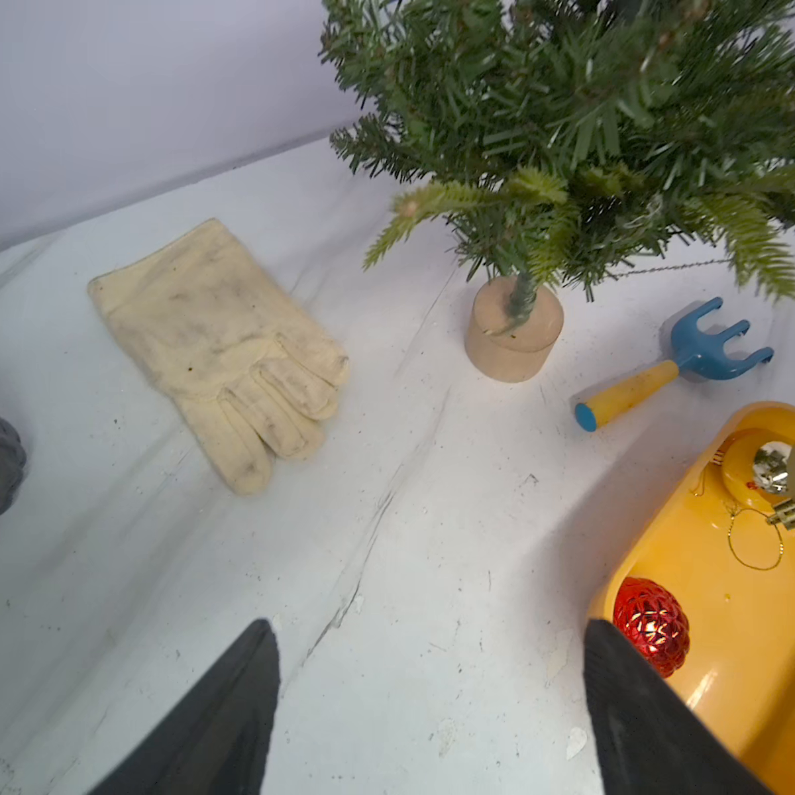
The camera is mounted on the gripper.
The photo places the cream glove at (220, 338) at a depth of 15 inches.
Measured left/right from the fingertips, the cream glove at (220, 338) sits 7 inches left.
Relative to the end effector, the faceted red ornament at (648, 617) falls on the right.
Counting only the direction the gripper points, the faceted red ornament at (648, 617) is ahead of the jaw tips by 5 inches.
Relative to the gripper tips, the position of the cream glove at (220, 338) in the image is higher.
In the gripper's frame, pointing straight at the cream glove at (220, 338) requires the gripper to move down.
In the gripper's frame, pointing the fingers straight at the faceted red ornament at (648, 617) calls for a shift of 5 inches right and 6 inches down.
